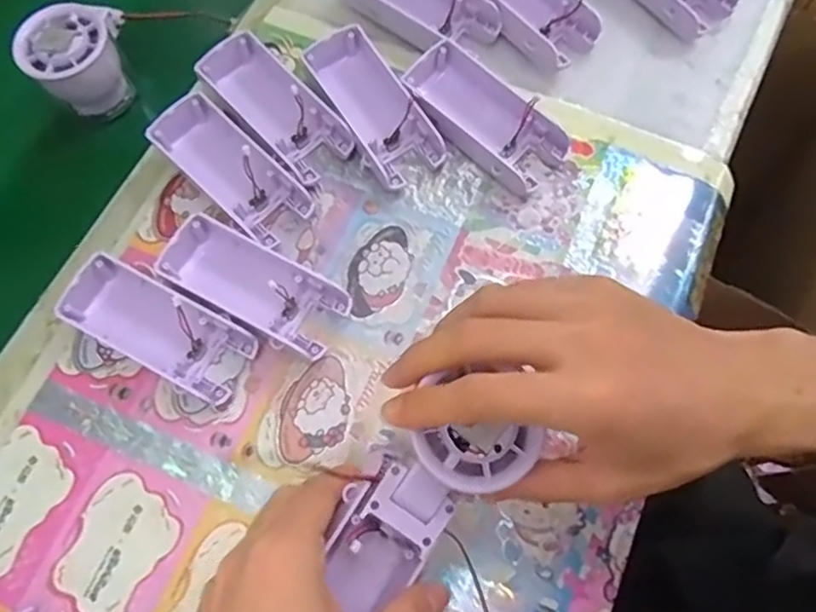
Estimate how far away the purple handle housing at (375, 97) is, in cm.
41.3
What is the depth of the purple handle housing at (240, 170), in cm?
40.0
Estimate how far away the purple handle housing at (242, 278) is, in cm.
38.0
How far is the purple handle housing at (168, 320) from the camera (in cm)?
37.1
